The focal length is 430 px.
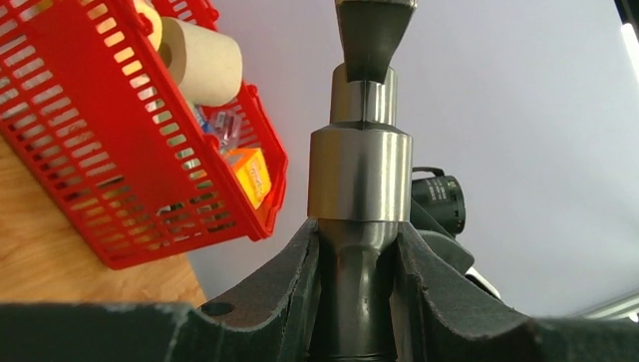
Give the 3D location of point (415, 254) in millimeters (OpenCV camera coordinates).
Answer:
(24, 18, 104)

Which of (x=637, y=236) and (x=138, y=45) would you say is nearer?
(x=138, y=45)

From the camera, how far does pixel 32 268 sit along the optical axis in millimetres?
526

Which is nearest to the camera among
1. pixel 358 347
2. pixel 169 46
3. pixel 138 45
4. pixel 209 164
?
pixel 358 347

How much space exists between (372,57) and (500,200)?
791 millimetres

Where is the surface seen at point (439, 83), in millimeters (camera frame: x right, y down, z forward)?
(231, -189, 810)

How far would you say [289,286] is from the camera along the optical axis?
0.09m

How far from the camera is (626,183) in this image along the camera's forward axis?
0.79 metres

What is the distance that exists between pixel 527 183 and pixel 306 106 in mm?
461

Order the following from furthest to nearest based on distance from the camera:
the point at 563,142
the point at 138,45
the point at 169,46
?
the point at 563,142 → the point at 169,46 → the point at 138,45

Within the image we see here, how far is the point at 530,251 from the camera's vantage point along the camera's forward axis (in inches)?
32.57

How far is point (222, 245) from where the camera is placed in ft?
2.96

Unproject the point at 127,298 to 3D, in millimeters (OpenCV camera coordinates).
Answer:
(-274, 169, 649)

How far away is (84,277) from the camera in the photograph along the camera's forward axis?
1.939ft

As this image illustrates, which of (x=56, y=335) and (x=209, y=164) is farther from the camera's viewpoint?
(x=209, y=164)

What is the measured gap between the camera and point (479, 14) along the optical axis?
783 mm

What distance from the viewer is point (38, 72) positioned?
1.676ft

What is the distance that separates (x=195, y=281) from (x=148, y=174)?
346 millimetres

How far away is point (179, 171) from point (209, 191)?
0.144ft

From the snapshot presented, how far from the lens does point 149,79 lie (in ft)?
1.65

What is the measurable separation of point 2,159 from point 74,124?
0.319 ft

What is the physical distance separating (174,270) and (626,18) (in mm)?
3035

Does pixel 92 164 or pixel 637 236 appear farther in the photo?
pixel 637 236
